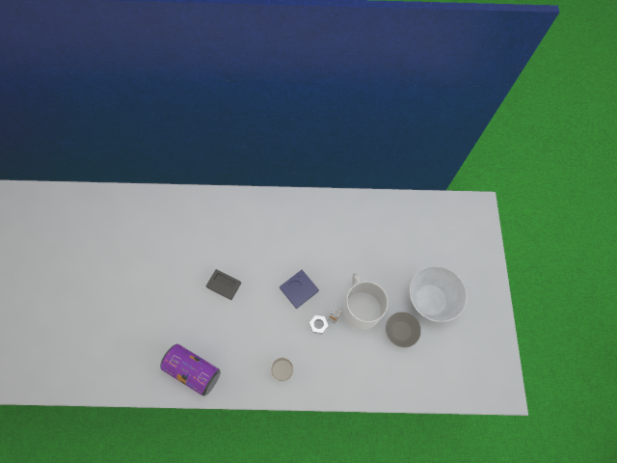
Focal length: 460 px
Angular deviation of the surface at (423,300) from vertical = 90°
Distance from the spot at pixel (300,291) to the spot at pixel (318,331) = 106 mm
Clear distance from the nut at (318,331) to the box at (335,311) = 8 mm
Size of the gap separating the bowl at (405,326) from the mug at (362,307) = 16 mm
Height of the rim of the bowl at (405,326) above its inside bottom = 20 mm
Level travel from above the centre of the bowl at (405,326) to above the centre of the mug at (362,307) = 105 mm
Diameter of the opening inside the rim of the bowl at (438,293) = 130 mm
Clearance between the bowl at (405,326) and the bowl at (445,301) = 16 mm
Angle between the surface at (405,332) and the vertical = 89°
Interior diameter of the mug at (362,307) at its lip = 90 mm
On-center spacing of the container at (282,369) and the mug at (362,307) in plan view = 238 mm
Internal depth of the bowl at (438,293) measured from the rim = 65 mm
